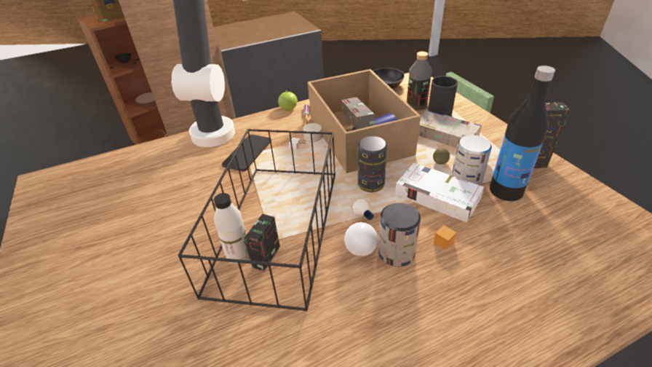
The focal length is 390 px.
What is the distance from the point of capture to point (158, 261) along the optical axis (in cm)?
81.4

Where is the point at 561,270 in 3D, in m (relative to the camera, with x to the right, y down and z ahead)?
(0.449, 0.166, 0.748)

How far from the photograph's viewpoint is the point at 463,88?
2.417 meters

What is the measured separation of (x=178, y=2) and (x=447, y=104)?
0.762m

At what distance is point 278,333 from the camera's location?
0.678m

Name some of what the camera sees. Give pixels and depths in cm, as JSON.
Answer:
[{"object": "bulb", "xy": [362, 209], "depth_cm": 86.0}, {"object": "phone", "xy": [257, 148], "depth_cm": 109.5}, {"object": "can", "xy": [399, 234], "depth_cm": 70.8}]

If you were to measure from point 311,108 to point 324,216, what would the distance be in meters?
0.432

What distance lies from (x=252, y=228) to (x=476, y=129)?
26.45 inches

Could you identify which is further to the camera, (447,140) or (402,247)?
(447,140)

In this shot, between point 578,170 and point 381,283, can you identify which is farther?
point 578,170

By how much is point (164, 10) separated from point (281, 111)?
4.881 ft

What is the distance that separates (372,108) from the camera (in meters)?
1.238

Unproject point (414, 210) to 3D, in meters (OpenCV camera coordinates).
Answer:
(0.166, 0.050, 0.736)

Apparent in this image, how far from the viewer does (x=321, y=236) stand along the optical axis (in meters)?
0.834

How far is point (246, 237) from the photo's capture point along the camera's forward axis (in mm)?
728

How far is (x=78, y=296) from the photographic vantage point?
2.485 feet

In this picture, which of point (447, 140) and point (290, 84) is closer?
point (447, 140)

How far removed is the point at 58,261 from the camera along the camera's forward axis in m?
0.826
